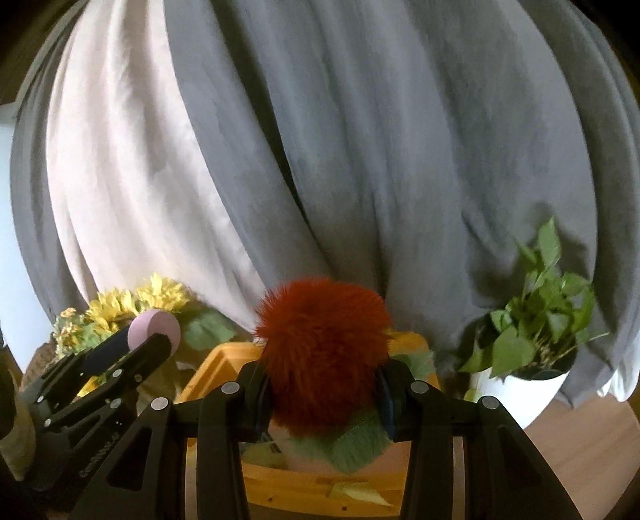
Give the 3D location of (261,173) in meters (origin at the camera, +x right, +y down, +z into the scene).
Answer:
(-0.070, -0.114, 0.256)

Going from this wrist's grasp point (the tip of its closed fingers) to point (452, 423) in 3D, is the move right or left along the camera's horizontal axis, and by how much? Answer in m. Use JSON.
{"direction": "right", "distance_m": 0.040}

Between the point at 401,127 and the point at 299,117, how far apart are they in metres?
0.113

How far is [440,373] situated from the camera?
37.2cm

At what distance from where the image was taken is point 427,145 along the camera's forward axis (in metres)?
0.200

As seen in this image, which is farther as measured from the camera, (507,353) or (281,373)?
(507,353)

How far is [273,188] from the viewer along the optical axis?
10.36 inches

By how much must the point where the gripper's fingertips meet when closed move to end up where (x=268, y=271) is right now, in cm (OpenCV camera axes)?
(-9.5, -4.2, 28.1)

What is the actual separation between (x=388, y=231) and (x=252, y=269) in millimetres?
237

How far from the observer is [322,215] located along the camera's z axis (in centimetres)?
28.9

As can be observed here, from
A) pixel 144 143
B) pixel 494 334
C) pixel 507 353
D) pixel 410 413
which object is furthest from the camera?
pixel 144 143

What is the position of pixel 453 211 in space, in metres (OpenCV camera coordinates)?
(0.140, -0.068, 0.234)

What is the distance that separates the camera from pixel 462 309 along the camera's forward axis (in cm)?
30.9

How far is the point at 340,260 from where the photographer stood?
32.0 centimetres

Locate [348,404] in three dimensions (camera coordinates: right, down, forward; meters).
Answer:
(0.009, 0.047, 0.081)

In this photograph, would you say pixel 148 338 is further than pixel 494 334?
No

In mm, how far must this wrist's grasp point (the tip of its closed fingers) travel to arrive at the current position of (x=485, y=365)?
158

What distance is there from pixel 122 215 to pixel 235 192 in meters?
0.249

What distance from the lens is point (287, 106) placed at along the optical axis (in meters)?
0.229

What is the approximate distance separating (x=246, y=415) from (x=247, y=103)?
28.9cm

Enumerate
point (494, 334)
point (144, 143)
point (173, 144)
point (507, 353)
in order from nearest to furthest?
point (507, 353) → point (494, 334) → point (144, 143) → point (173, 144)

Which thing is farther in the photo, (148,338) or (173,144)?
(173,144)

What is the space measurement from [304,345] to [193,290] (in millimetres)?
340

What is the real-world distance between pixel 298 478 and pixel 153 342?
0.146m

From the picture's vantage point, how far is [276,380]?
0.085 meters

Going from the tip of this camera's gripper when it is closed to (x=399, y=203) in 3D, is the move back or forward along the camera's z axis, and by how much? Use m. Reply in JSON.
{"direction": "forward", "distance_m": 0.106}

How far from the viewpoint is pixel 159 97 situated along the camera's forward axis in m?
0.264
